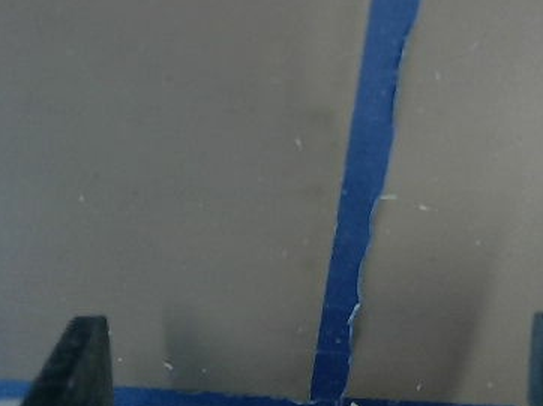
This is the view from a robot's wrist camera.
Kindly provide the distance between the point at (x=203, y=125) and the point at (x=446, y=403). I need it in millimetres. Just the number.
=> 109
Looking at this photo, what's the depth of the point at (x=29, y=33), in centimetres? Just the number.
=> 14.3
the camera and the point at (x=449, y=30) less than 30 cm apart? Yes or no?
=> Yes
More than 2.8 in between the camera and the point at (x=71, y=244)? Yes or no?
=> Yes
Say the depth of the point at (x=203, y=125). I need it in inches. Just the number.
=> 6.1
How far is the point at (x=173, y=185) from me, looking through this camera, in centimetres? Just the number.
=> 16.3
